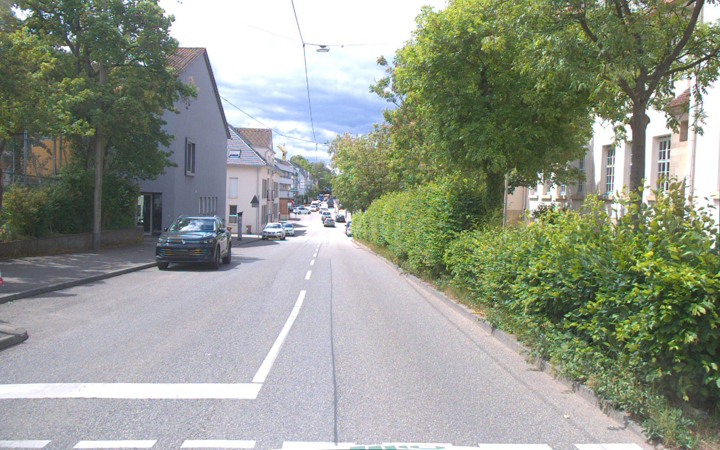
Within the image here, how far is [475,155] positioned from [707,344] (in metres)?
7.39

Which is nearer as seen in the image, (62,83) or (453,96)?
(453,96)

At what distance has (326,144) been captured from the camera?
178ft

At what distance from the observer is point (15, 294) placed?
36.5 ft

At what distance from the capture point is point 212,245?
18.5m

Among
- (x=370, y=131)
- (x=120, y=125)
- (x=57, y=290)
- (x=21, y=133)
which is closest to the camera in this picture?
(x=57, y=290)

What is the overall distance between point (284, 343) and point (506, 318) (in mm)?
3275

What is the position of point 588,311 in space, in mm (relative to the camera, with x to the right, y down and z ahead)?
(2271, 878, 6172)

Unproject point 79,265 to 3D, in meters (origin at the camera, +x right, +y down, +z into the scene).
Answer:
(-7.98, 1.17, 16.86)

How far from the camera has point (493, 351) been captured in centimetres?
749

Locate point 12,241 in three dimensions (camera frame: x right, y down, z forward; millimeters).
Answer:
(-10836, 598, 18575)

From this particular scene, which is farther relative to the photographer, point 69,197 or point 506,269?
point 69,197

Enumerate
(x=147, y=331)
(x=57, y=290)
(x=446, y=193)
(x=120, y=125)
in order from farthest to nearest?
1. (x=120, y=125)
2. (x=446, y=193)
3. (x=57, y=290)
4. (x=147, y=331)

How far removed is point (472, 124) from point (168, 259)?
1075cm

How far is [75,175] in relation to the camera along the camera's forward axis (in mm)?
23457

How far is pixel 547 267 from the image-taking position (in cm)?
670

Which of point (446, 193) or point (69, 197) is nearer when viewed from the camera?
point (446, 193)

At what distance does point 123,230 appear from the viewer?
28279mm

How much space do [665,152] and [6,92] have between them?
24.3 meters

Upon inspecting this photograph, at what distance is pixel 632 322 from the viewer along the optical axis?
4.74m

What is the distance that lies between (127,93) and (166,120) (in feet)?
19.6

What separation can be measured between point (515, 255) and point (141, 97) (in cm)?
2052

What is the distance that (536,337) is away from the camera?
7.47 m
